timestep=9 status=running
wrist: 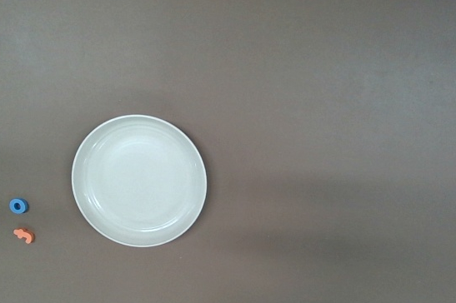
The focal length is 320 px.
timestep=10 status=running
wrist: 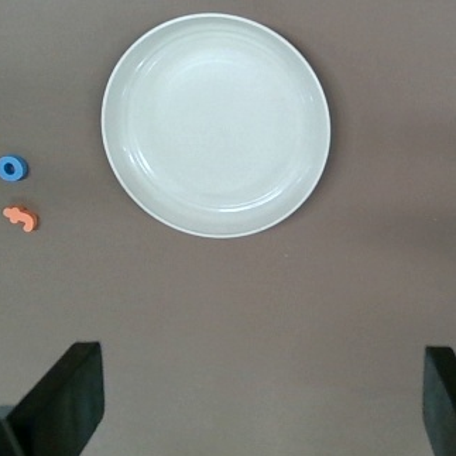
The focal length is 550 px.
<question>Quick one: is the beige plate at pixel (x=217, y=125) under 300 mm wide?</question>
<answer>yes</answer>
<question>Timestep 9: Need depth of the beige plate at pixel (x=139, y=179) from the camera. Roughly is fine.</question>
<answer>The estimated depth of the beige plate at pixel (x=139, y=179) from the camera is 488 mm.</answer>
